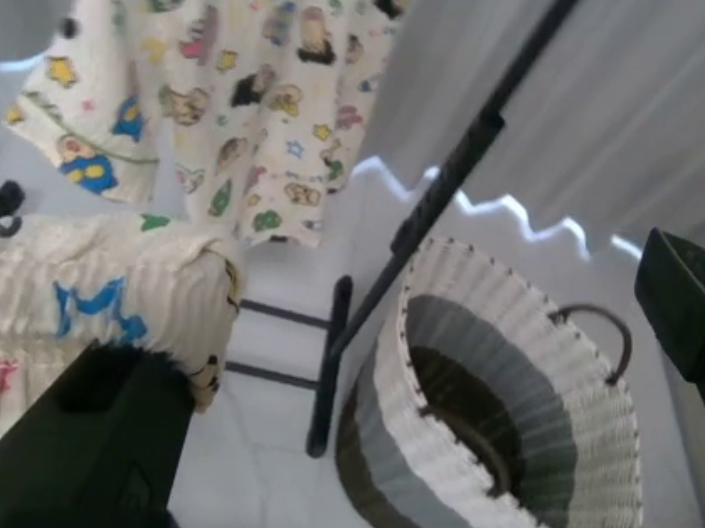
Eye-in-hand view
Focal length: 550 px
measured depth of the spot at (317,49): 58.2 cm
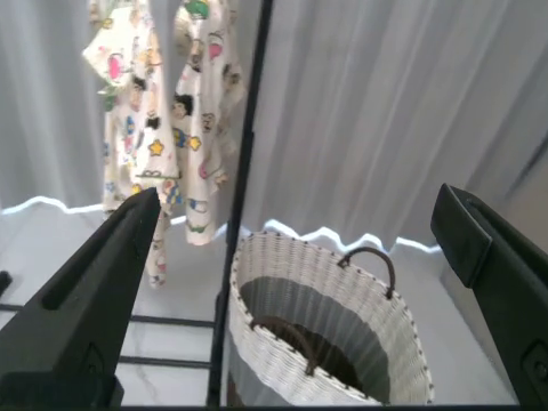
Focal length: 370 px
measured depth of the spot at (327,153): 145.4 cm
